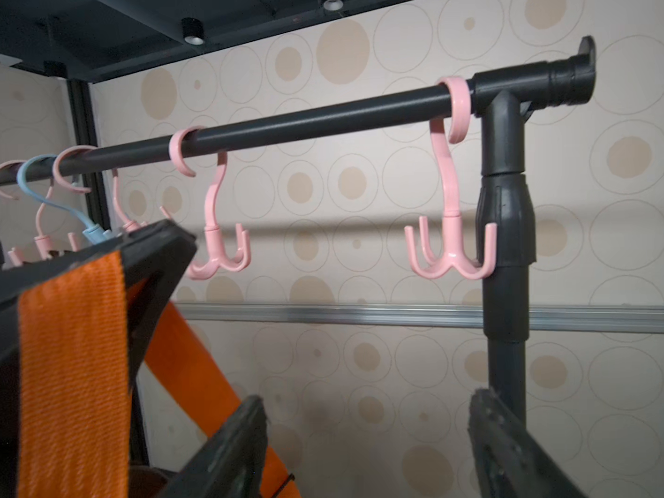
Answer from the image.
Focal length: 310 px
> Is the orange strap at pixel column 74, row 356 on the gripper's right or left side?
The side of the gripper that the orange strap at pixel column 74, row 356 is on is the left.
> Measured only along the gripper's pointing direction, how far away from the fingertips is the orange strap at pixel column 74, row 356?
Looking down the gripper's axis, the fingertips are behind the orange strap at pixel column 74, row 356 by 0.009 meters.
